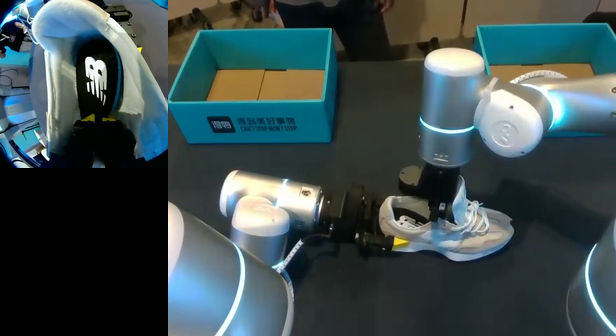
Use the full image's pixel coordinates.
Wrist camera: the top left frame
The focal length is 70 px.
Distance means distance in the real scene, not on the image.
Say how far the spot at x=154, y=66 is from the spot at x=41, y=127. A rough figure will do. 0.45 m
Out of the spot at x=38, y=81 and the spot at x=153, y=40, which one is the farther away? the spot at x=38, y=81
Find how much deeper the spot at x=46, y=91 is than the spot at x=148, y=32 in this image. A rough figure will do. 0.14 m
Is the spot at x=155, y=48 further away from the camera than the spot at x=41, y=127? nope
